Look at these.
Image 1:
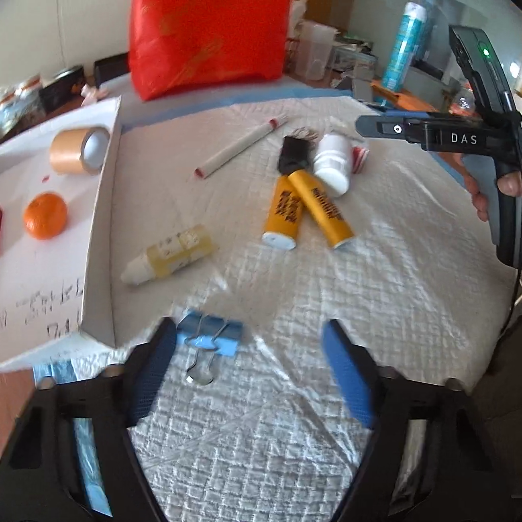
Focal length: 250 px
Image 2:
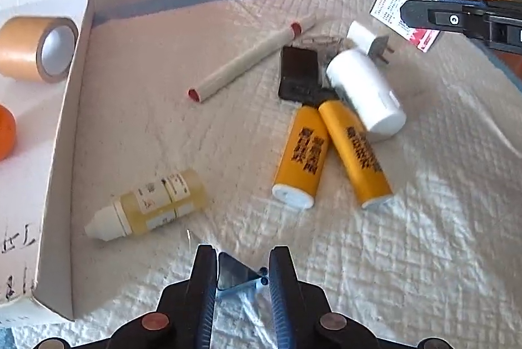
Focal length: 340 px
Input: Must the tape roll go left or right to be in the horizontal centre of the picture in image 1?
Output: right
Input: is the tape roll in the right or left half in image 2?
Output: left
